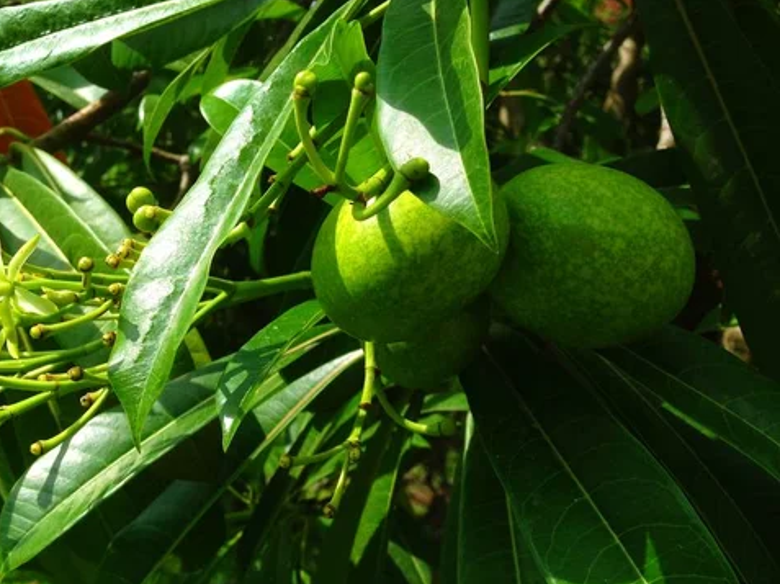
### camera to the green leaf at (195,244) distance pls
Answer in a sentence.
Looking through the camera, the green leaf at (195,244) is about 22.3 in away.

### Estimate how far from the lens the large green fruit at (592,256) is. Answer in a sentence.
The large green fruit at (592,256) lies at roughly 24.1 in from the camera.

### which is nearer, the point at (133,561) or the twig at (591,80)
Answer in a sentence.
Between the point at (133,561) and the twig at (591,80), the lens is nearest to the point at (133,561).

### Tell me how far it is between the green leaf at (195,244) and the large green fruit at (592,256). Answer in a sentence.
distance from the green leaf at (195,244) to the large green fruit at (592,256) is roughly 5.7 in

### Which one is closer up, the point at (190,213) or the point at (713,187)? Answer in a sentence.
Checking the point at (190,213) against the point at (713,187), the one with less depth is the point at (190,213).

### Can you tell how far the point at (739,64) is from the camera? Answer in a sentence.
The distance between the lens and the point at (739,64) is 28.6 in.

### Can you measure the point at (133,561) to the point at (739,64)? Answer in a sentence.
Measured point to point, the point at (133,561) and the point at (739,64) are 13.5 in apart.

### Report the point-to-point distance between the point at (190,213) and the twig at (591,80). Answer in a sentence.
From the point at (190,213) to the twig at (591,80) it is 19.6 in.

